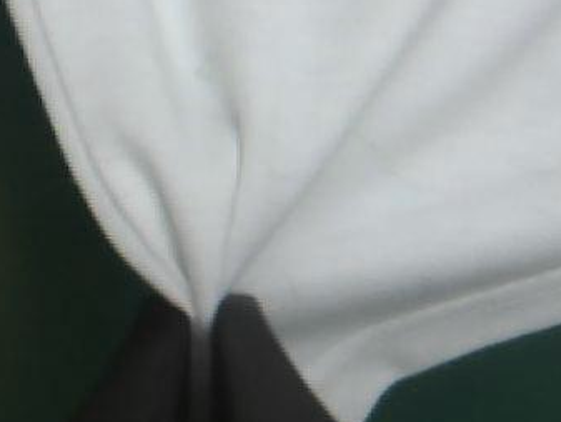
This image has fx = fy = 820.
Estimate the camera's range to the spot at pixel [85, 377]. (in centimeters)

Around 23.4 cm.

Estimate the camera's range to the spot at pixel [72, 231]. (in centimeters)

Around 22.5 cm.

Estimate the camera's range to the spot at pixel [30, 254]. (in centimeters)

Around 22.5 cm.

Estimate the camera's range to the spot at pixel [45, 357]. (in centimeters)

Around 23.2 cm.

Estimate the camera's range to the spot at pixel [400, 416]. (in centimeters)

Around 24.3 cm.

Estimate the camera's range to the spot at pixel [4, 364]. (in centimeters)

Around 23.1 cm.

